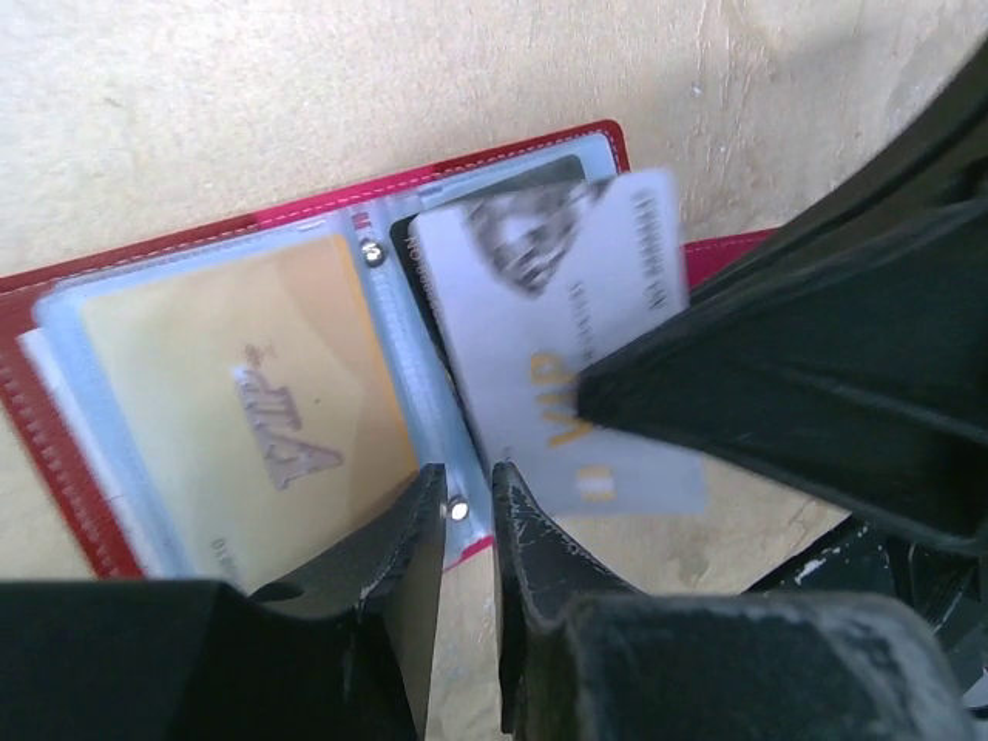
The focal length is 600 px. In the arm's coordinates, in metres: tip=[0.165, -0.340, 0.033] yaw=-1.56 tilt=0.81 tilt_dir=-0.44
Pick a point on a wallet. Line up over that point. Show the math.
Wallet: pixel (224, 389)
Spot straight below the gripper: (450, 464)
Error right in the image ≈ -0.054 m
Error up in the image ≈ 0.024 m
Image right, in the arm's axes = (cos(yaw), sin(yaw)) = (cos(-1.56), sin(-1.56)) = (0.011, -1.000)
Image up, in the arm's axes = (-sin(yaw), cos(yaw)) = (1.000, 0.011)
Move = error right × image right + error up × image up = -0.054 × (0.011, -1.000) + 0.024 × (1.000, 0.011) = (0.023, 0.054) m
Target = tip + move = (0.165, -0.340) + (0.023, 0.054) = (0.188, -0.286) m
Length of the move = √(0.023² + 0.054²) = 0.059 m
Already lined up (within 0.02 m)? 0.059 ≥ 0.02, so no
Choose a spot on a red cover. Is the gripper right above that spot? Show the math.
Red cover: pixel (42, 431)
Spot straight below the gripper: (450, 464)
Error right in the image ≈ -0.088 m
Error up in the image ≈ 0.016 m
Image right, in the arm's axes = (cos(yaw), sin(yaw)) = (cos(-1.56), sin(-1.56)) = (0.011, -1.000)
Image up, in the arm's axes = (-sin(yaw), cos(yaw)) = (1.000, 0.011)
Move = error right × image right + error up × image up = -0.088 × (0.011, -1.000) + 0.016 × (1.000, 0.011) = (0.015, 0.088) m
Target = tip + move = (0.165, -0.340) + (0.015, 0.088) = (0.180, -0.252) m
Length of the move = √(0.015² + 0.088²) = 0.089 m
Lined up (within 0.02 m)? 0.089 ≥ 0.02, so no
